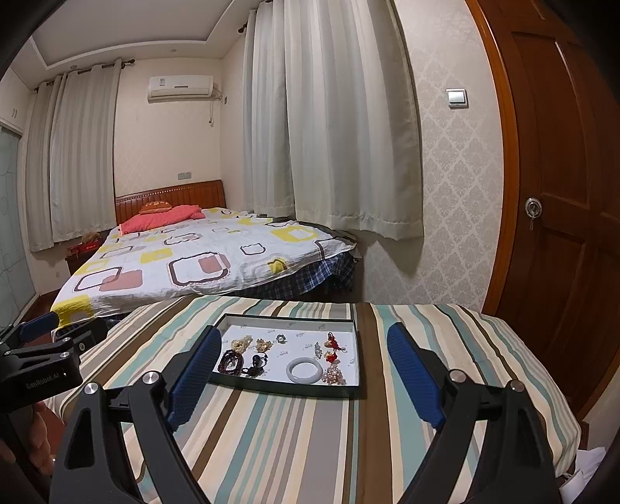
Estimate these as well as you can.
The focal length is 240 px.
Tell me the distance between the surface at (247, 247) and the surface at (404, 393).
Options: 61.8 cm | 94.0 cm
94.0 cm

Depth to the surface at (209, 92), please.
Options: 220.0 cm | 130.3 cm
220.0 cm

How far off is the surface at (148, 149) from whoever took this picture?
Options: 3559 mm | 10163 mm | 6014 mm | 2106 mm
2106 mm

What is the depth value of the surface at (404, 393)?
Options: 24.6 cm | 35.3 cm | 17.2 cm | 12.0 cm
35.3 cm

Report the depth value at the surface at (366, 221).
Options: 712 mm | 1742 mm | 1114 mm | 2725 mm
1114 mm

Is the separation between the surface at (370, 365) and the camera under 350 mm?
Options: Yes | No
No

